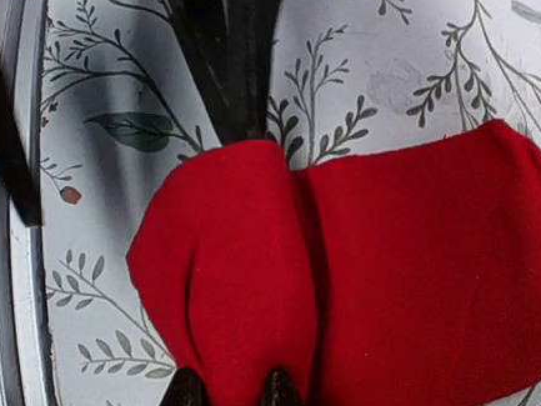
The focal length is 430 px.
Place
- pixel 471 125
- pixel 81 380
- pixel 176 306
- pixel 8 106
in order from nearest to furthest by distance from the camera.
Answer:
pixel 8 106 < pixel 176 306 < pixel 81 380 < pixel 471 125

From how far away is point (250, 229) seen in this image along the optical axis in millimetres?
97

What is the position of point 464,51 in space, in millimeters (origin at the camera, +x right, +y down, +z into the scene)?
(76, -57, 147)

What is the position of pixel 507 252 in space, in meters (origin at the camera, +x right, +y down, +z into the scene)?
(0.073, 0.016, 0.117)

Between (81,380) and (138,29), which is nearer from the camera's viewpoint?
(81,380)

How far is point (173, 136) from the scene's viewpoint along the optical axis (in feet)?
0.460

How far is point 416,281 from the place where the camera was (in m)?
0.115

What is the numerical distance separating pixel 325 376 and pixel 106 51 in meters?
0.140

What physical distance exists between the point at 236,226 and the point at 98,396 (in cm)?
7.3

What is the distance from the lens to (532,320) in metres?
0.110

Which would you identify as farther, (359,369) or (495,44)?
(495,44)

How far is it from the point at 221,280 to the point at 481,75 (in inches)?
4.82

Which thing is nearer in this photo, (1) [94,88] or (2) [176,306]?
(2) [176,306]

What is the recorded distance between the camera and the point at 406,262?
0.117 m

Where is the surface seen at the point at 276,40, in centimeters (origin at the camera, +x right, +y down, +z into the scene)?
(0.3, -6.0, 15.0)

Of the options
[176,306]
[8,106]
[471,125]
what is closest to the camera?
[8,106]

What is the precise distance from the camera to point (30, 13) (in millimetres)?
162

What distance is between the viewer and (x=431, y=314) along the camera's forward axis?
0.113 m

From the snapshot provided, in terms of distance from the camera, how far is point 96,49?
15.3 cm

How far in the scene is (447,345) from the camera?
11.0 cm

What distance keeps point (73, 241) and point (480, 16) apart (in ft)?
0.590

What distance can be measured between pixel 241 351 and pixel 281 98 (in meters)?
0.088

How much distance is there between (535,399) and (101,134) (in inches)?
6.80
